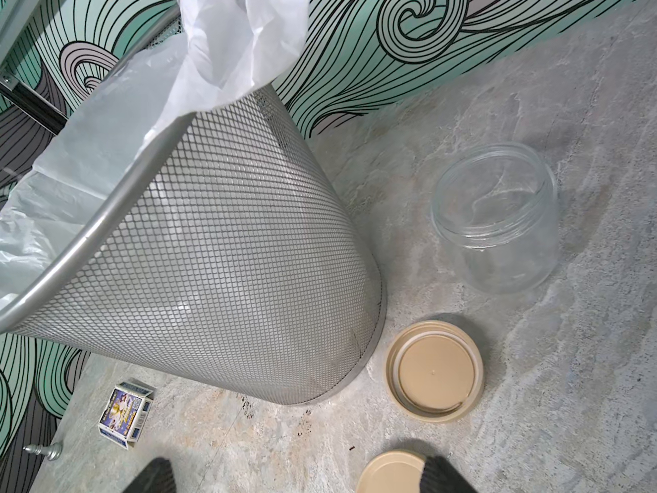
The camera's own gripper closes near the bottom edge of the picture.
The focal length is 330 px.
alignment offset from the tool axis to the wastebasket (m) = 0.05 to the left and 0.00 up
the lid near [433, 359] L-R distance from jaws (m) = 0.13 to the right
fingers to the lid near [433, 359] forward along the gripper's pointing direction (m) = 0.18
remaining stroke from fingertips to the wastebasket (m) = 0.11
